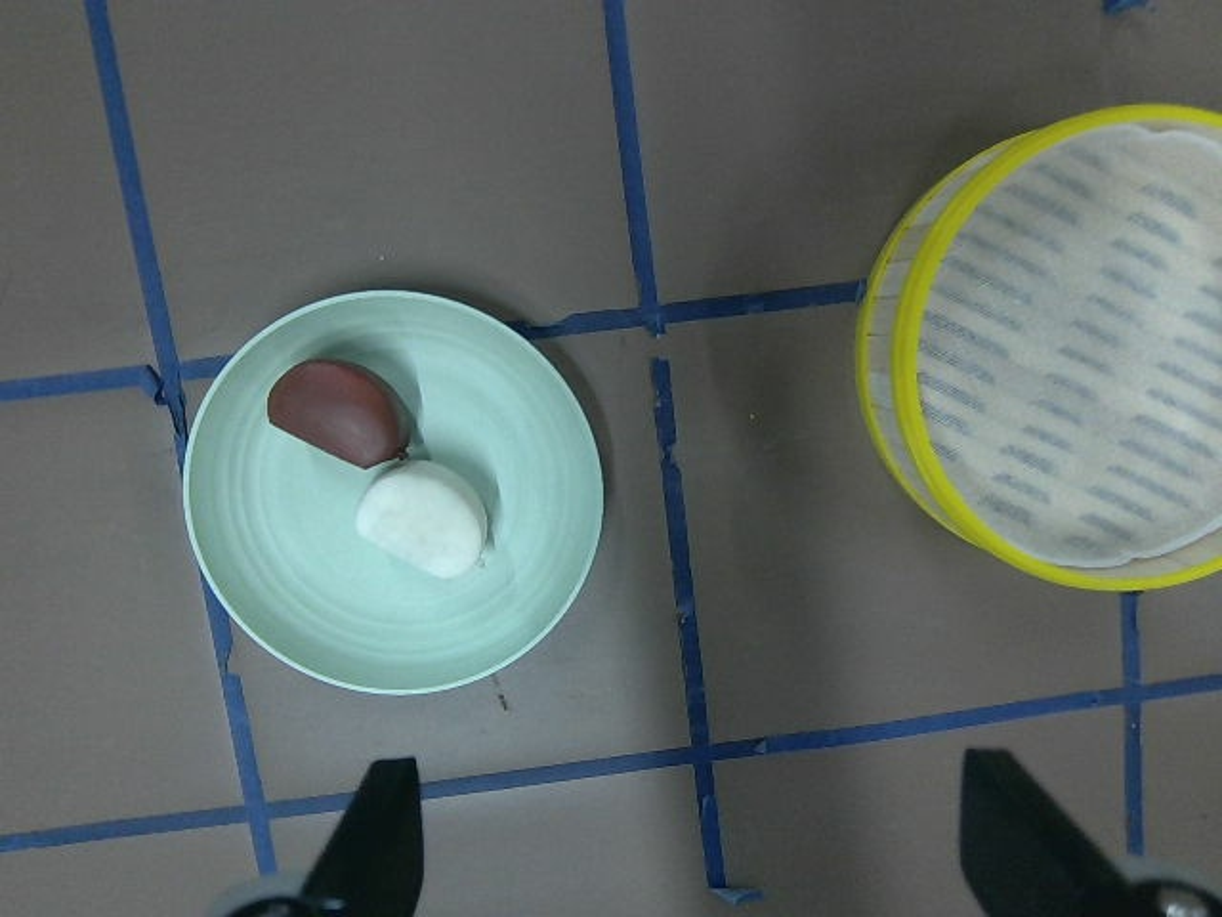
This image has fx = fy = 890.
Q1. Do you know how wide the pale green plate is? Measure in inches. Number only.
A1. 7.9

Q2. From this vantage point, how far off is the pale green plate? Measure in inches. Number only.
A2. 18.0

